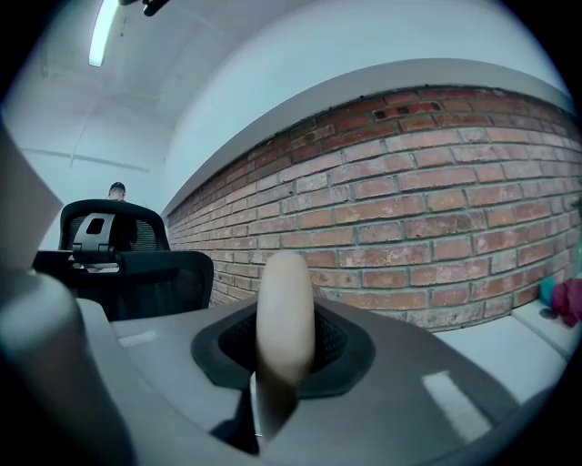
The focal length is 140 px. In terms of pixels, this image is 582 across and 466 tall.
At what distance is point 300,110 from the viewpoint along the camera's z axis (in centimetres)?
37.2

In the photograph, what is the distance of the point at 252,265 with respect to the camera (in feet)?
1.822

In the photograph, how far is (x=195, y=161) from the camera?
676 mm

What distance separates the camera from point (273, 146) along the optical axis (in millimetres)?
534

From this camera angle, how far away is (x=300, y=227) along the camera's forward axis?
44.1cm

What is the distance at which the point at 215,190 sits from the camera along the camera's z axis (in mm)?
784

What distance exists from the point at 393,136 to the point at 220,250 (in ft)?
2.863

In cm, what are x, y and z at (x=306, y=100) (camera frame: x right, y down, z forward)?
(5.3, -38.6, 33.3)

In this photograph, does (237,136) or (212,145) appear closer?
(237,136)

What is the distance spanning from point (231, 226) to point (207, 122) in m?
0.704

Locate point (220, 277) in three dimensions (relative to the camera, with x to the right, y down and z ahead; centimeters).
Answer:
(-37.6, 27.7, 69.1)

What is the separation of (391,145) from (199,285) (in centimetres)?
63.8

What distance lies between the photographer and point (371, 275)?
1.038 feet

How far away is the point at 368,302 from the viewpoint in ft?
1.020

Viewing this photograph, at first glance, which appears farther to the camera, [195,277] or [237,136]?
[237,136]

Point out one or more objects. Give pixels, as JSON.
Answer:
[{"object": "beige handle", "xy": [285, 315]}]

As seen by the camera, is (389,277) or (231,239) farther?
(231,239)

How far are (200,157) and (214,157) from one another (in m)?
0.158
